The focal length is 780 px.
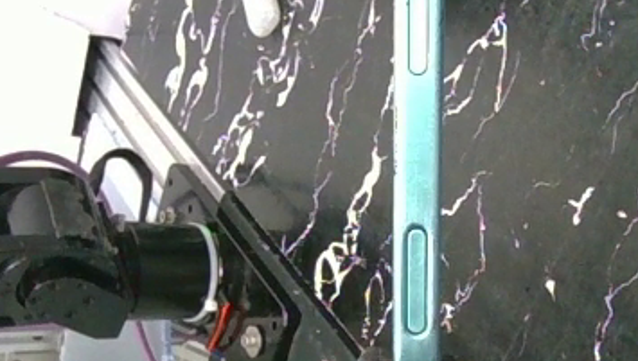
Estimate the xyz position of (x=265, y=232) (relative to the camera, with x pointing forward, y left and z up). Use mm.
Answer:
(489, 31, -33)

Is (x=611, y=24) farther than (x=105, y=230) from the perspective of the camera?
No

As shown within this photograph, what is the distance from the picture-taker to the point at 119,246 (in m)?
0.492

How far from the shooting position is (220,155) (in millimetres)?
551

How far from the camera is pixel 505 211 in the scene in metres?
0.320

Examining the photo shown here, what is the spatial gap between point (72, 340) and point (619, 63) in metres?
0.647

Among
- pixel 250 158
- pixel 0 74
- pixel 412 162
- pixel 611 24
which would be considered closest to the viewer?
pixel 412 162

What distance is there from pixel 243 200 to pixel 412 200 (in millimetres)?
403

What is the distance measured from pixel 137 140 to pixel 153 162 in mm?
41

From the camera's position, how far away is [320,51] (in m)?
0.453

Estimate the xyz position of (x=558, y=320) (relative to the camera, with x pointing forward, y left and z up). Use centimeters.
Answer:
(29.0, -9.3, -5.4)

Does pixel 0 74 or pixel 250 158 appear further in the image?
pixel 0 74

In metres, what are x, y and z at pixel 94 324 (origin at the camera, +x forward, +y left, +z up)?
(0.469, 0.126, -0.084)

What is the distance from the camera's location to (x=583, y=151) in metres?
0.289

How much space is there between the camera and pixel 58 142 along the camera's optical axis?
2.588 ft

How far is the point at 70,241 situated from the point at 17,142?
0.359m

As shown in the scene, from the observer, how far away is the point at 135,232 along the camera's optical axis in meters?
0.496

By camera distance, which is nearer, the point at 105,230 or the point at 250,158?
the point at 105,230

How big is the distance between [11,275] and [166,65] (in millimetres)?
254

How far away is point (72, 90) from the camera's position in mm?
772

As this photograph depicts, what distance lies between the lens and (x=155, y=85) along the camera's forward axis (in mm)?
653

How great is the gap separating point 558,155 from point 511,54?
0.171 ft

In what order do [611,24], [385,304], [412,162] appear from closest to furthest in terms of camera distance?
[412,162] < [611,24] < [385,304]
